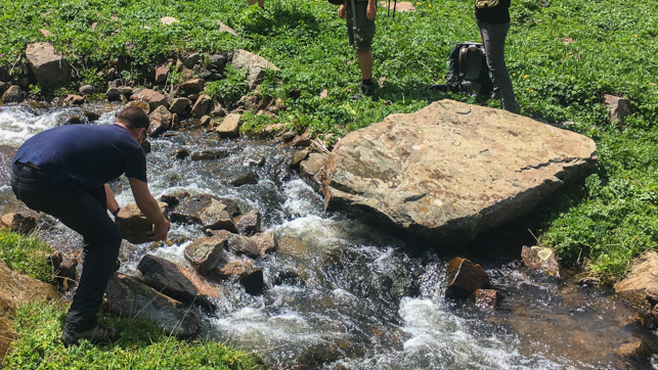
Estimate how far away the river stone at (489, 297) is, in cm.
618.0
